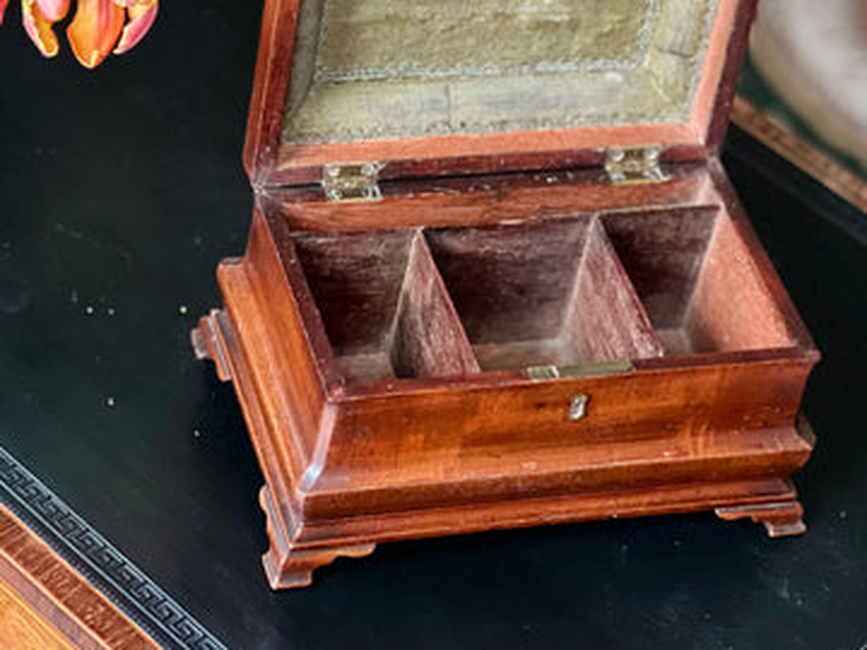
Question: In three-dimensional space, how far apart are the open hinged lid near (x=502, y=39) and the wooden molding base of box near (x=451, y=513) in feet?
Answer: Close to 0.7 ft.

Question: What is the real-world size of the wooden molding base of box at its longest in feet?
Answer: Approximately 0.8 ft.

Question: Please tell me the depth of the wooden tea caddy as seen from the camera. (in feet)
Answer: Maybe 4.8 ft.

